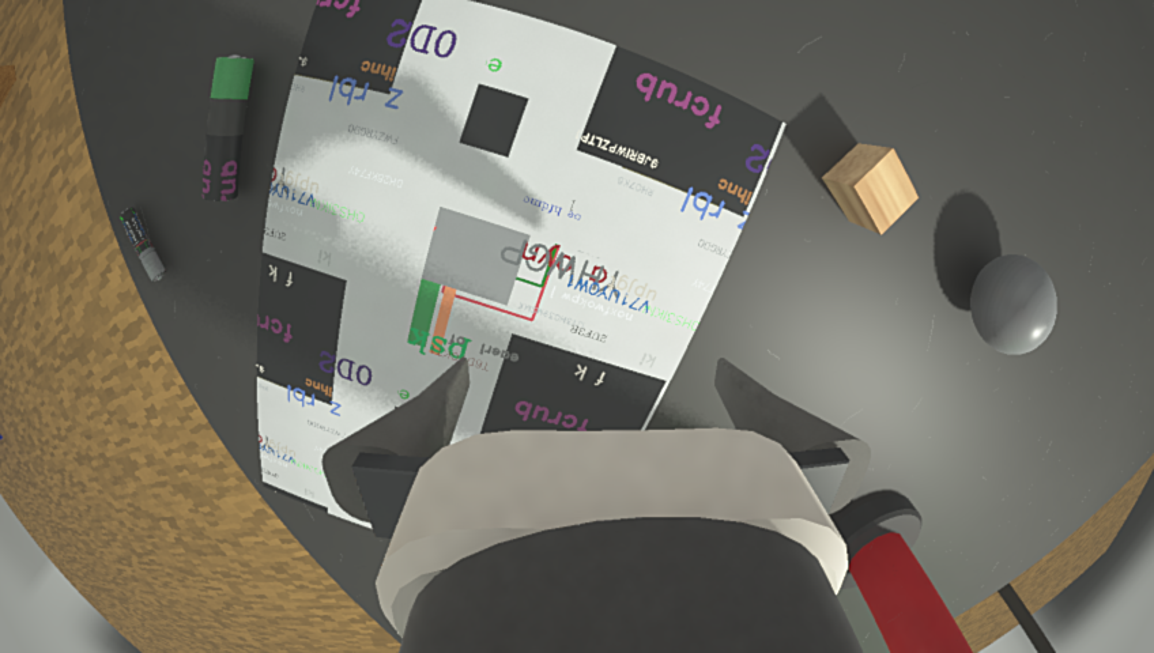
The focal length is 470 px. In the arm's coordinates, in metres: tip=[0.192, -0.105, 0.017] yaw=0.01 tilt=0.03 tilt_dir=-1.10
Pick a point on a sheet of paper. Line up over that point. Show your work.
Sheet of paper: pixel (486, 226)
Where the gripper would land: (585, 305)
Gap right in the picture ≈ -0.043 m
Gap up in the picture ≈ 0.035 m
Picture right, in the arm's axes = (cos(yaw), sin(yaw)) = (cos(0.01), sin(0.01)) = (1.000, 0.010)
Picture up, in the arm's axes = (-sin(yaw), cos(yaw)) = (-0.010, 1.000)
Move = gap right * picture right + gap up * picture up = -0.043 * (1.000, 0.010) + 0.035 * (-0.010, 1.000) = (-0.043, 0.035) m
New position = tip + move = (0.192, -0.105) + (-0.043, 0.035) = (0.149, -0.070) m
Distance to move = sqrt((-0.043)^2 + 0.035^2) = 0.055 m
Lined up to begin with (within 0.02 m)? 0.055 >= 0.02, so no
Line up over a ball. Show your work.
Ball: pixel (1013, 304)
Where the gripper would land: (585, 305)
Gap right in the picture ≈ 0.218 m
Gap up in the picture ≈ 0.020 m
Picture right, in the arm's axes = (cos(yaw), sin(yaw)) = (cos(0.01), sin(0.01)) = (1.000, 0.010)
Picture up, in the arm's axes = (-sin(yaw), cos(yaw)) = (-0.010, 1.000)
Move = gap right * picture right + gap up * picture up = 0.218 * (1.000, 0.010) + 0.020 * (-0.010, 1.000) = (0.218, 0.022) m
New position = tip + move = (0.192, -0.105) + (0.218, 0.022) = (0.410, -0.083) m
Distance to move = sqrt(0.218^2 + 0.022^2) = 0.219 m
Lined up to begin with (within 0.02 m)? 0.219 >= 0.02, so no
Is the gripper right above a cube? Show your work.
Cube: pixel (871, 187)
Where the gripper would land: (585, 305)
Gap right in the picture ≈ 0.116 m
Gap up in the picture ≈ 0.064 m
Picture right, in the arm's axes = (cos(yaw), sin(yaw)) = (cos(0.01), sin(0.01)) = (1.000, 0.010)
Picture up, in the arm's axes = (-sin(yaw), cos(yaw)) = (-0.010, 1.000)
Move = gap right * picture right + gap up * picture up = 0.116 * (1.000, 0.010) + 0.064 * (-0.010, 1.000) = (0.115, 0.065) m
New position = tip + move = (0.192, -0.105) + (0.115, 0.065) = (0.307, -0.040) m
Distance to move = sqrt(0.115^2 + 0.065^2) = 0.132 m
Lined up (within 0.02 m)? 0.132 >= 0.02, so no
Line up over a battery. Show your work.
Battery: pixel (226, 128)
Where the gripper would land: (585, 305)
Gap right in the picture ≈ -0.157 m
Gap up in the picture ≈ 0.091 m
Picture right, in the arm's axes = (cos(yaw), sin(yaw)) = (cos(0.01), sin(0.01)) = (1.000, 0.010)
Picture up, in the arm's axes = (-sin(yaw), cos(yaw)) = (-0.010, 1.000)
Move = gap right * picture right + gap up * picture up = -0.157 * (1.000, 0.010) + 0.091 * (-0.010, 1.000) = (-0.158, 0.089) m
New position = tip + move = (0.192, -0.105) + (-0.158, 0.089) = (0.034, -0.016) m
Distance to move = sqrt((-0.158)^2 + 0.089^2) = 0.181 m
Lined up to begin with (within 0.02 m)? 0.181 >= 0.02, so no
